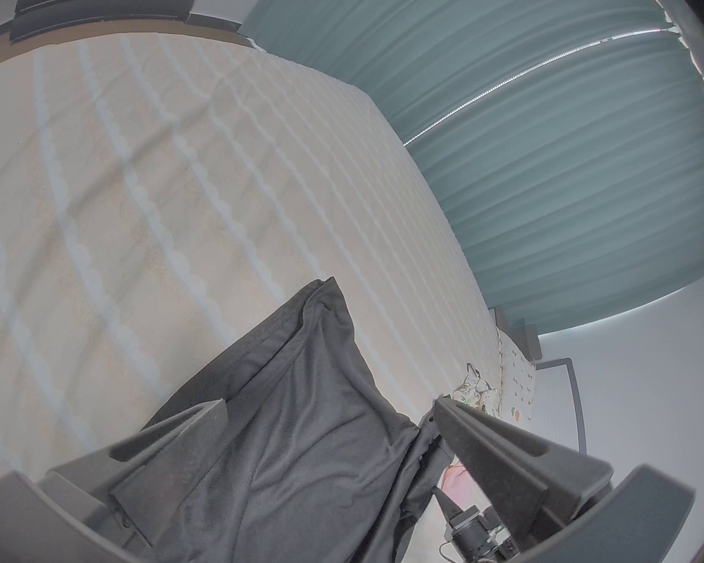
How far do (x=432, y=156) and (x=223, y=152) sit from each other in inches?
53.82

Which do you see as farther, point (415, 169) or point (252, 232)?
point (415, 169)

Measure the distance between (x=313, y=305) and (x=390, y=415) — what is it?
0.673ft

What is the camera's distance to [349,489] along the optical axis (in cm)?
22.1

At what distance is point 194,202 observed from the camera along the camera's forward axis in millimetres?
203

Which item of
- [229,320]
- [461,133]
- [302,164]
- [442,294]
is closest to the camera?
[229,320]

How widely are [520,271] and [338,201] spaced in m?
1.548

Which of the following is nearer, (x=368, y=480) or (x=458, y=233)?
(x=368, y=480)

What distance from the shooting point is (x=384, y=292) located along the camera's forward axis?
42.4 centimetres

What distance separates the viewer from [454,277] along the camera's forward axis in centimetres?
85.8

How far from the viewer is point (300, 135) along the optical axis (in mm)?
393

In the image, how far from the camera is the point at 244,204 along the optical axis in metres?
0.253

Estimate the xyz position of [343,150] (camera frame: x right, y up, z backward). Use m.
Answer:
(-0.015, 0.315, -0.504)

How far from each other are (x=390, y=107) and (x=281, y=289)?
1.476m

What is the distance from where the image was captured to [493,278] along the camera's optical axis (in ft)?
4.962

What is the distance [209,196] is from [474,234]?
156.2cm

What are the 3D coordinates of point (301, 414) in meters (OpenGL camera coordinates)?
(-0.052, -0.141, -0.214)

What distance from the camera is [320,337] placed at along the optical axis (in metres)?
0.268

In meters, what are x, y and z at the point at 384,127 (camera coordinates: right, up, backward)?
(0.161, 0.696, -0.918)

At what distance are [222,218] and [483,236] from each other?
1570 millimetres

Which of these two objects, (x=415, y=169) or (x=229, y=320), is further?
(x=415, y=169)

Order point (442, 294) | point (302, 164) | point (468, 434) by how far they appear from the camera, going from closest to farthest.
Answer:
point (468, 434), point (302, 164), point (442, 294)

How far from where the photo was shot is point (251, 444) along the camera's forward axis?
165 millimetres
